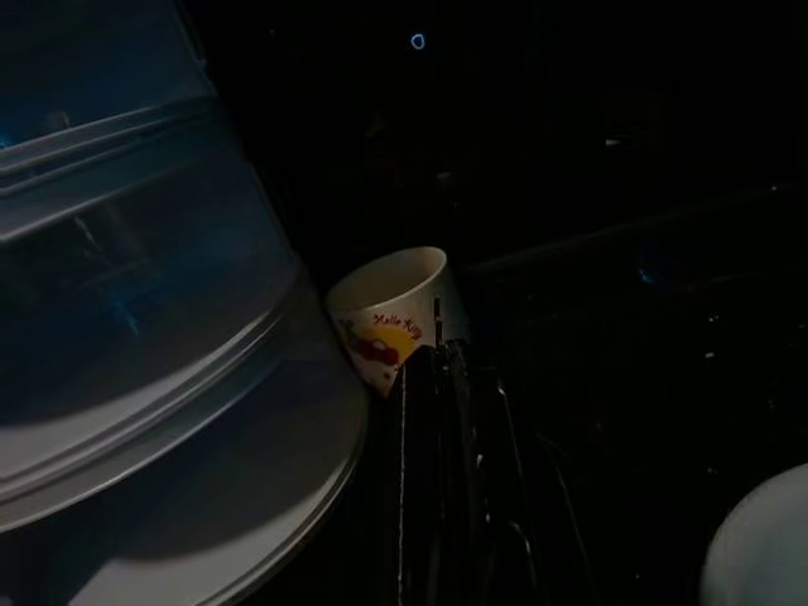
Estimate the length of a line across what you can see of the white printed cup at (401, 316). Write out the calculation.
Physical span ≈ 8.3 cm
Edges: (343, 346), (456, 289)
Apparent span = √((456 - 343)² + (346 - 289)²) = 127 px
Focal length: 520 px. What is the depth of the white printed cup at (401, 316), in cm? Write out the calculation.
Distance from the camera = focal length · physical span / apparent span = 520 · 8.3 / 127 = 34.0 cm
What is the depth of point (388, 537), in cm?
6.2
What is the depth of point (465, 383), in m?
0.081
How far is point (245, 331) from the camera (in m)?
0.233
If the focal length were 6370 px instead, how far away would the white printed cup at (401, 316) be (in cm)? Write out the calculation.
Distance from the camera = focal length · physical span / apparent span = 6370 · 8.3 / 127 = 416.3 cm
